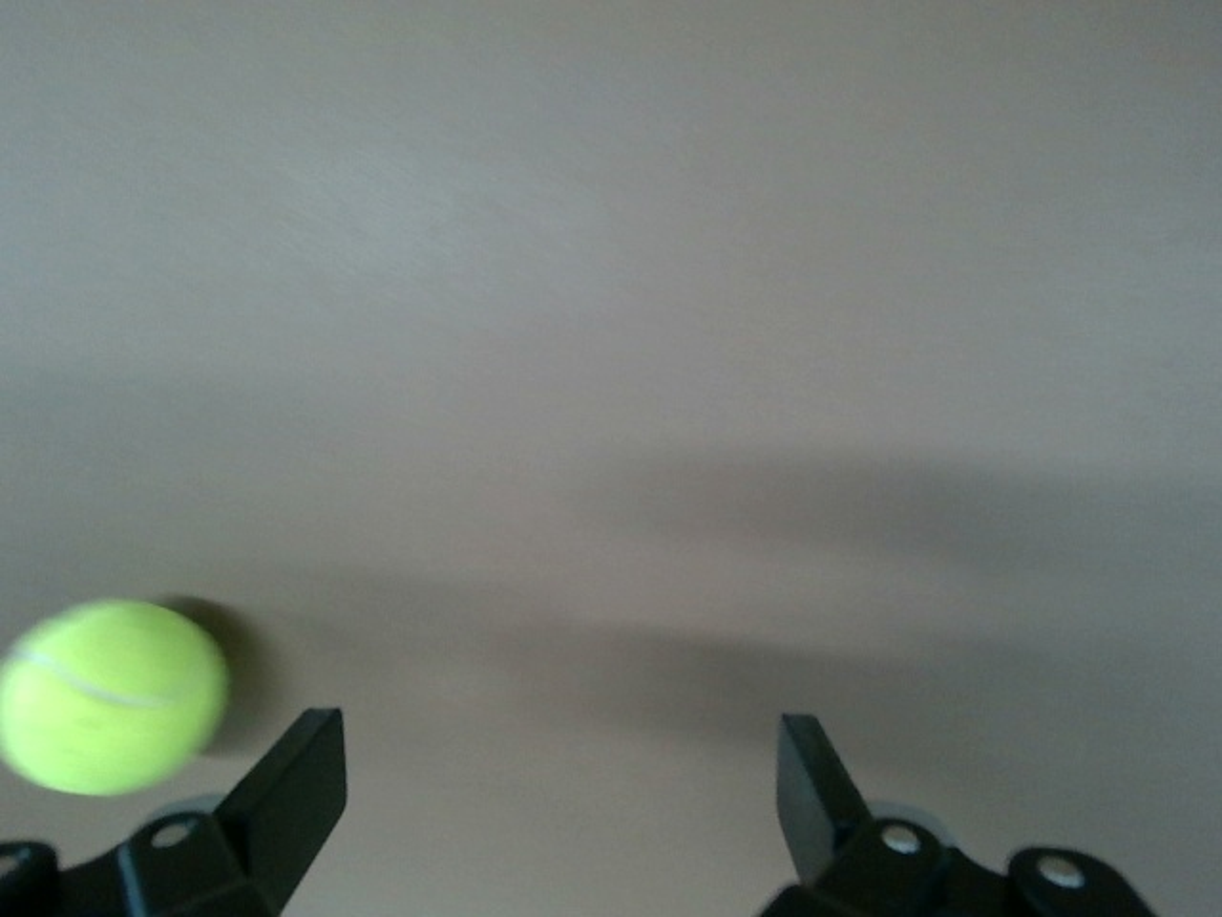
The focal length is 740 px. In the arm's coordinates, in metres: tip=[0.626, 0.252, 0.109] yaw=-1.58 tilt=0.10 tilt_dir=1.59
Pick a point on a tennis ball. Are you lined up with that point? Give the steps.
Tennis ball: pixel (111, 688)
Where the gripper would land: (612, 593)
Error right in the picture ≈ -0.158 m
Error up in the picture ≈ -0.019 m
Picture right, in the arm's axes = (cos(yaw), sin(yaw)) = (cos(-1.58), sin(-1.58)) = (-0.009, -1.000)
Picture up, in the arm's axes = (-sin(yaw), cos(yaw)) = (1.000, -0.009)
Move = error right × picture right + error up × picture up = -0.158 × (-0.009, -1.000) + (-0.019) × (1.000, -0.009) = (-0.018, 0.158) m
New position = tip + move = (0.626, 0.252) + (-0.018, 0.158) = (0.608, 0.410) m
Distance to move = √((-0.018)² + 0.158²) = 0.159 m
Lined up (within 0.02 m)? 0.159 ≥ 0.02, so no
